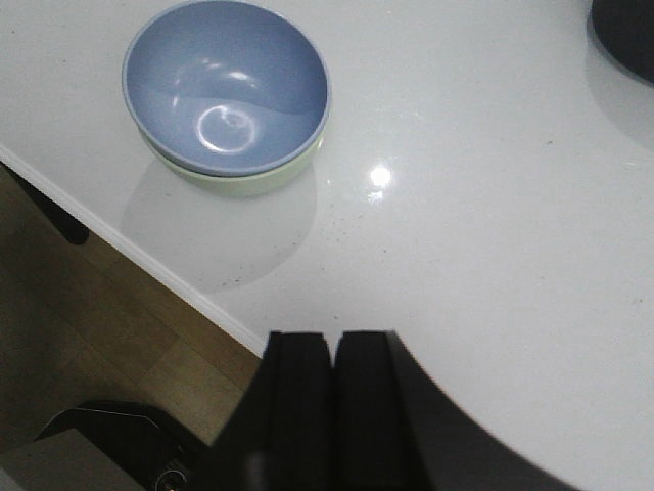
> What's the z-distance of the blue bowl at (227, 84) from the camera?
Roughly 39.0cm.
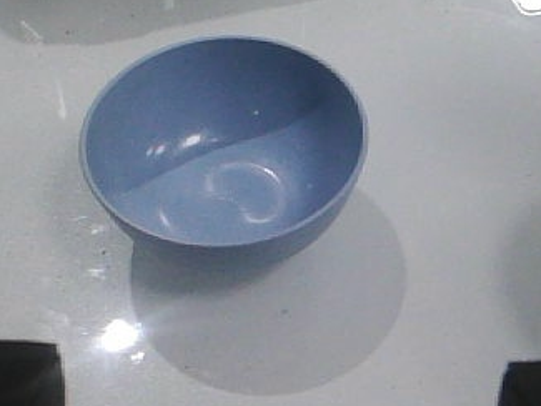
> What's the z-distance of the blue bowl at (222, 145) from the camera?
Roughly 44.4cm.
